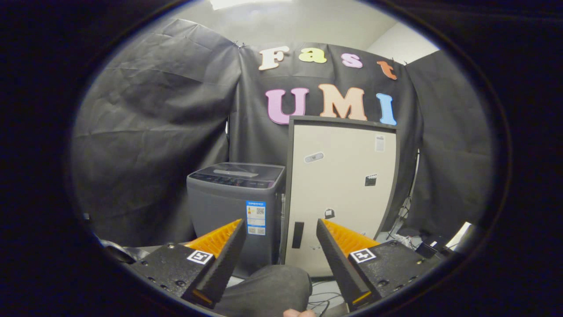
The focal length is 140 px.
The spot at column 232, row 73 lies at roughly 0.373m from the camera.
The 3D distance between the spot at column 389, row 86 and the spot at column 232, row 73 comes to 0.524m.
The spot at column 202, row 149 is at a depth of 0.380m.
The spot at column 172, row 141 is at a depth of 0.305m.
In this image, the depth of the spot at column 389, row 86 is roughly 0.305m.
